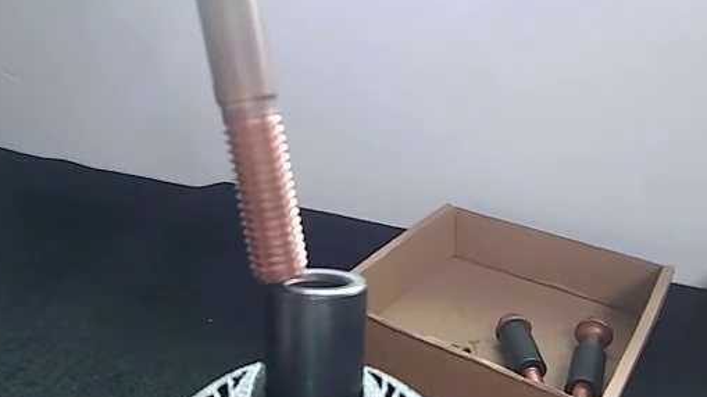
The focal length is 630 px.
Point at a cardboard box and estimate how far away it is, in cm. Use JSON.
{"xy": [463, 269], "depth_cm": 45.0}
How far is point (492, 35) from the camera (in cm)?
41.8
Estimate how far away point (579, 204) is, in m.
0.447
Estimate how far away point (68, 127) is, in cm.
59.5
